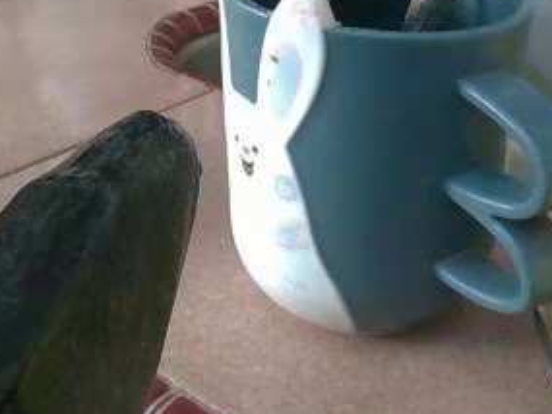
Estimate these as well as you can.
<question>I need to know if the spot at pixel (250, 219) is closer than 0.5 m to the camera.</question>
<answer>yes</answer>
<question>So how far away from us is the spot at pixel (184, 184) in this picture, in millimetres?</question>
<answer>99 mm.</answer>
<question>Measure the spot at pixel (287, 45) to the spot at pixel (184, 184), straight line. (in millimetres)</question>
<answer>It comes to 78 mm.</answer>
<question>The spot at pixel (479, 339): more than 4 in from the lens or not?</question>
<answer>yes</answer>
